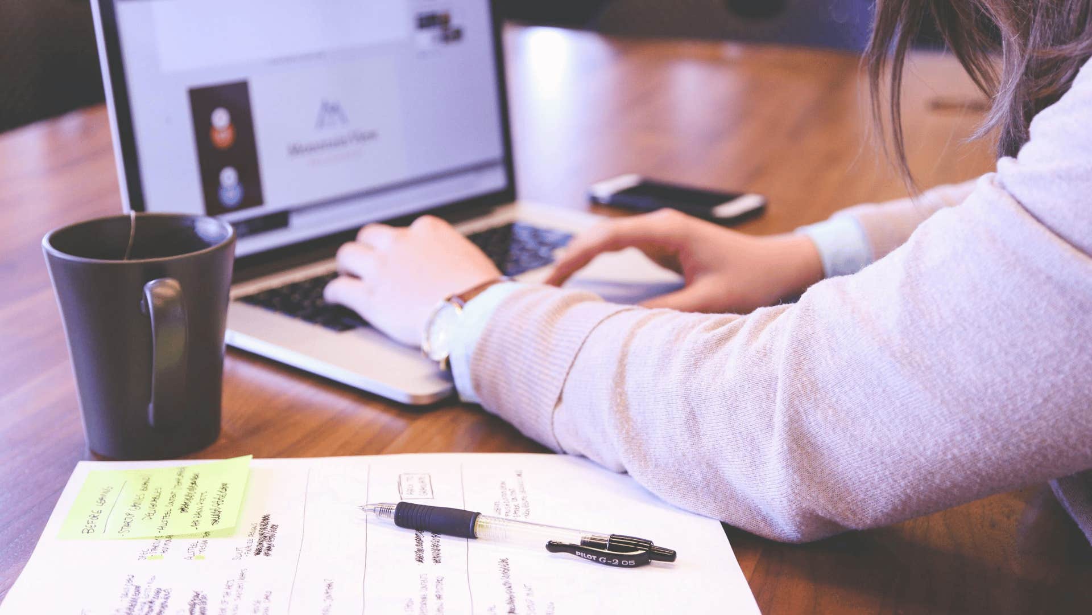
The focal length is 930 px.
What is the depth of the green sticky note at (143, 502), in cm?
49.1
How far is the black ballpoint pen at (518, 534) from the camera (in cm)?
47.6
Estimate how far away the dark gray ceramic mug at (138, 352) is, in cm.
53.0
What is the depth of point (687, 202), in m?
1.14
